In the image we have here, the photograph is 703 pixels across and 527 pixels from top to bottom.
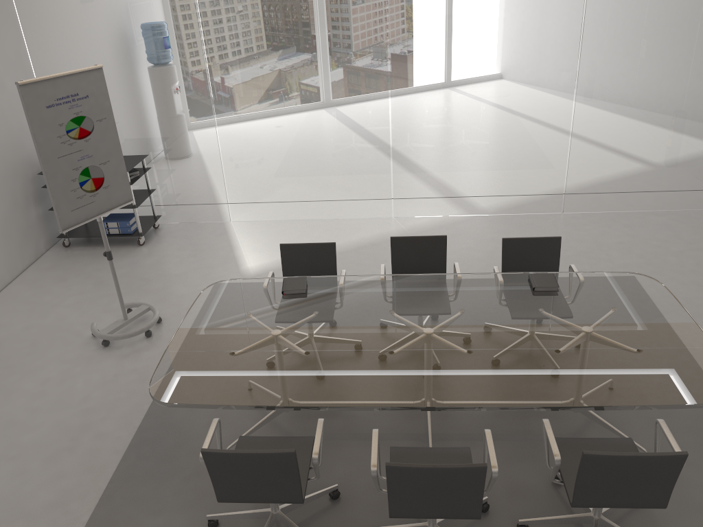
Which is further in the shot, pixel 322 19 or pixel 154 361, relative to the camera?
pixel 322 19

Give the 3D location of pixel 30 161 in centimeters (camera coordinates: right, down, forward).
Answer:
(-336, -107, 637)

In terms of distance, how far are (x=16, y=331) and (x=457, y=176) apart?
454 cm

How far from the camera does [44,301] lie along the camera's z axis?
18.4 feet

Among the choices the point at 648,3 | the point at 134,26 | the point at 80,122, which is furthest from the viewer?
the point at 134,26

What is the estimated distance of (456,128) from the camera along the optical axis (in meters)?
6.41

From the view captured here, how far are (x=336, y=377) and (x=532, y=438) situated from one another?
138 centimetres

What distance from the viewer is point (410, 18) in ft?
19.5

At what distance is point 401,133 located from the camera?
647 cm

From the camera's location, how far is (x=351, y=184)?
677 cm

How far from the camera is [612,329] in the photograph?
3461 millimetres

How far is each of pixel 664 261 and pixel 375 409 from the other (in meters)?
3.91

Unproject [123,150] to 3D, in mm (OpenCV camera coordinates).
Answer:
(-2529, -1255, 6766)

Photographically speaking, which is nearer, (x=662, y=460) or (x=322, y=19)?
(x=662, y=460)

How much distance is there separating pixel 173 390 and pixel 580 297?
247 centimetres

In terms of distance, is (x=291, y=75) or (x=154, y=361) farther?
(x=291, y=75)

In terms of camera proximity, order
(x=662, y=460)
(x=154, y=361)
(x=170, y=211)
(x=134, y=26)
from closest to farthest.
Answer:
(x=662, y=460), (x=154, y=361), (x=134, y=26), (x=170, y=211)

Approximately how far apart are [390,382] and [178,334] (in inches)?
53.5

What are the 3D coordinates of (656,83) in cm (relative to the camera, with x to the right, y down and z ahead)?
(304, -180, 607)

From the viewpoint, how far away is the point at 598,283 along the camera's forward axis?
3.93 m

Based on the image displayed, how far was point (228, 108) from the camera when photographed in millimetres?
6470

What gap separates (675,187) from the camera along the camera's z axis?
21.5ft

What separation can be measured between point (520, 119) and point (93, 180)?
4183 mm
